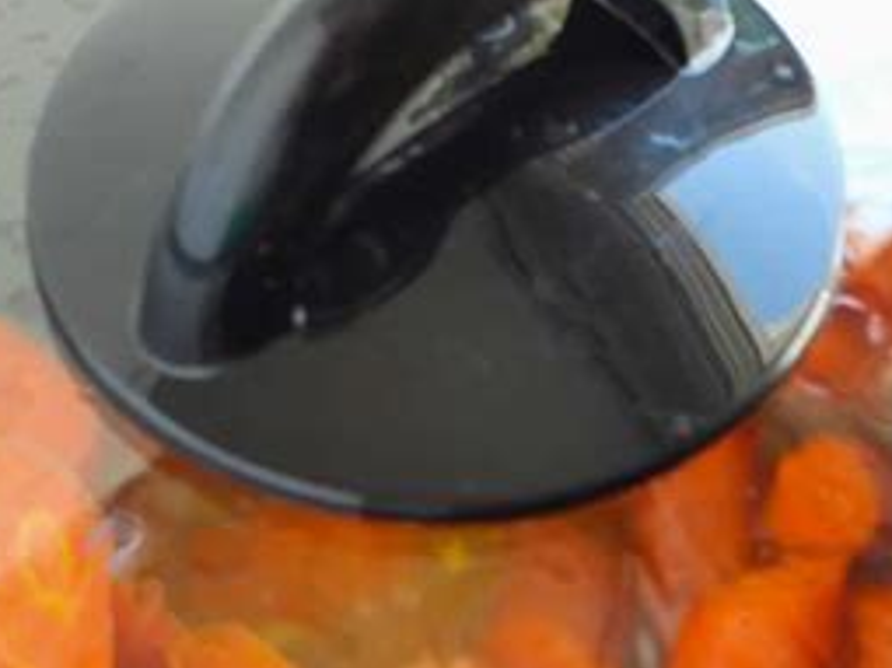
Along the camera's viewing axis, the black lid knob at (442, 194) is 0.396 m out.
